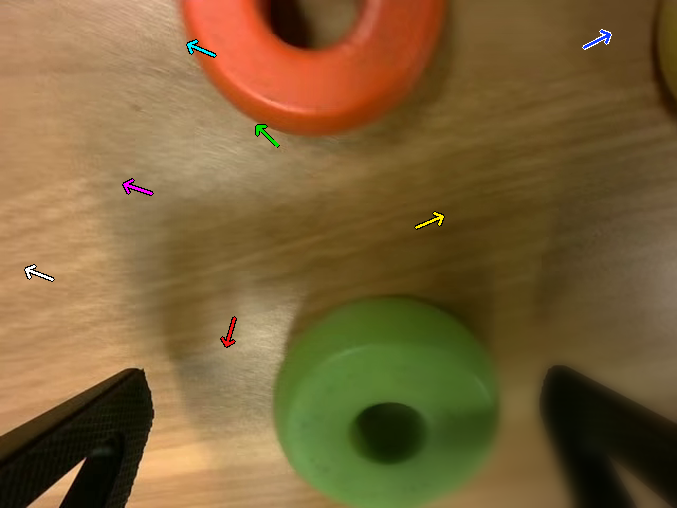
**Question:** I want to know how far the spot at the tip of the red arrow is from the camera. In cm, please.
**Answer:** 10.5

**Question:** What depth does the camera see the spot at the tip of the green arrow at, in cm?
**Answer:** 8.6

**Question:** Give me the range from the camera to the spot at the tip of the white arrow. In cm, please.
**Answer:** 9.7

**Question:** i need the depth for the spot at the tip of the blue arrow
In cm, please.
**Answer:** 8.1

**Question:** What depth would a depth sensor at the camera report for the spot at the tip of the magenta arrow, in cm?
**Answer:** 9.0

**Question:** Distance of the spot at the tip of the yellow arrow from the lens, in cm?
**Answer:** 9.4

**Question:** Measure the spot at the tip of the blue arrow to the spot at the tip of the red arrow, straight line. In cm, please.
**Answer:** 10.9

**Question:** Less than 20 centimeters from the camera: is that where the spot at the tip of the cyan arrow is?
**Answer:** yes

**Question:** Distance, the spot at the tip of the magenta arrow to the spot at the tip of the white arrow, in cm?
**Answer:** 3.4

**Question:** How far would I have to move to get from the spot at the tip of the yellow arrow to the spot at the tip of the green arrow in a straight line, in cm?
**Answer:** 4.5

